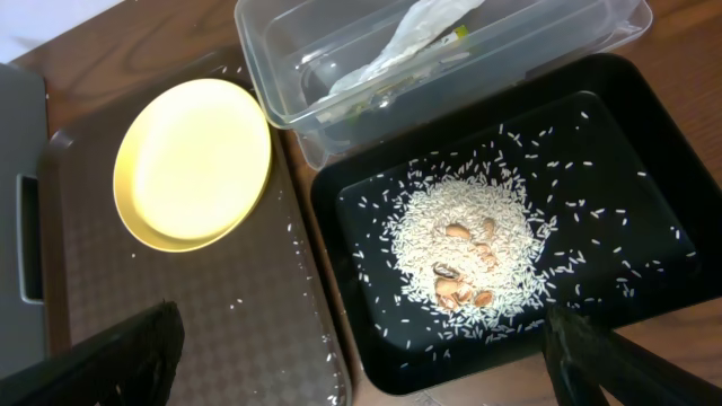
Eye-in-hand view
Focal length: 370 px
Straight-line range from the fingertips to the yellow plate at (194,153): 35.4 cm.
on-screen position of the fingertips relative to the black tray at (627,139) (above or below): Below.
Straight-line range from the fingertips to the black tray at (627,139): 30.6 cm.
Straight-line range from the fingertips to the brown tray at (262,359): 26.9 cm.
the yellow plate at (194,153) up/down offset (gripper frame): Down by 4.5 cm.
